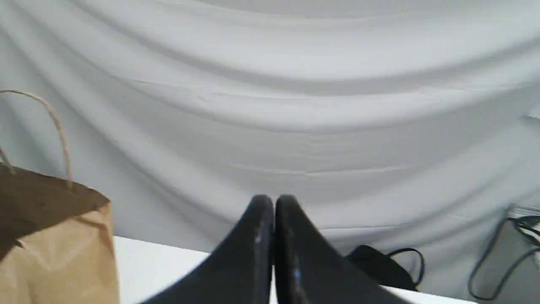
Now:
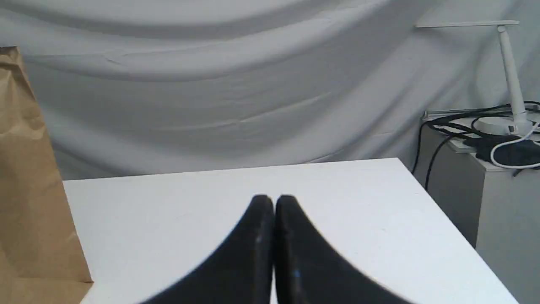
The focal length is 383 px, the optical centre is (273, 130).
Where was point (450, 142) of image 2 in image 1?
[536, 255]
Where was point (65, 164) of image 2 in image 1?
[134, 177]
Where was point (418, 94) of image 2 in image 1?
[509, 186]
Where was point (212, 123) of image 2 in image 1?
[279, 170]
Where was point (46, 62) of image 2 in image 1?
[136, 84]
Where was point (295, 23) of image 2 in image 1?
[387, 91]
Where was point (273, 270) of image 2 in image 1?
on the gripper
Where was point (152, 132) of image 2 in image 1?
[219, 166]
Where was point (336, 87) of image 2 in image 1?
[417, 161]
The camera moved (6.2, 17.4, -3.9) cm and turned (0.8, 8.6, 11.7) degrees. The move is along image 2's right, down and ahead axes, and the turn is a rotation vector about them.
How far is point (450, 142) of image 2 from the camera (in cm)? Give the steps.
Match in image 1: (536, 255)
Lens distortion: small
With the camera's turn undone = (536, 255) rotated by (-0.8, -8.6, -11.7) degrees = (478, 204)
Disparity in y = 204 - 142 = 62 px
Pixels from centre = 204 - 130 = 74 px
Depth = (focal length * move down - pixels from centre * move ahead) / disparity = (383 * 17.4 - 74 * (-3.9)) / 62 = (6664.2 - (-288.6)) / 62 = 6952.8 / 62 = 112.1 cm
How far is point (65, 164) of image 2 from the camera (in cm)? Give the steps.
Match in image 1: (134, 177)
Lens distortion: small
With the camera's turn undone = (134, 177) rotated by (-0.8, -8.6, -11.7) degrees = (79, 221)
Disparity in y = 221 - 164 = 57 px
Pixels from centre = 221 - 130 = 91 px
Depth = (focal length * move down - pixels from centre * move ahead) / disparity = (383 * 17.4 - 91 * (-3.9)) / 57 = (6664.2 - (-354.9)) / 57 = 7019.1 / 57 = 123.1 cm
